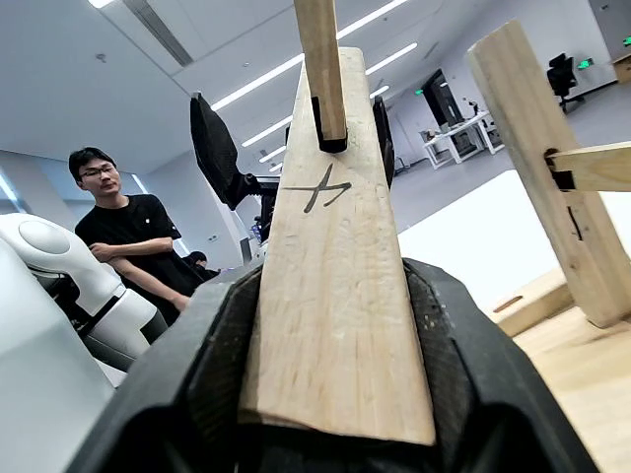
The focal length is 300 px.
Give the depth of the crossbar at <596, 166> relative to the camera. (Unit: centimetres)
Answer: about 17 centimetres
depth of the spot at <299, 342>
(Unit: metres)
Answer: about 0.08 metres
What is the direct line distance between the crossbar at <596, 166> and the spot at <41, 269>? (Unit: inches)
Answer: about 16 inches
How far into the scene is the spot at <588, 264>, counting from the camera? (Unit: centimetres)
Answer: about 22 centimetres
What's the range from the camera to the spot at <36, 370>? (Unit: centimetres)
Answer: about 18 centimetres
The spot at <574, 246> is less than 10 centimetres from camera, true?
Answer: no
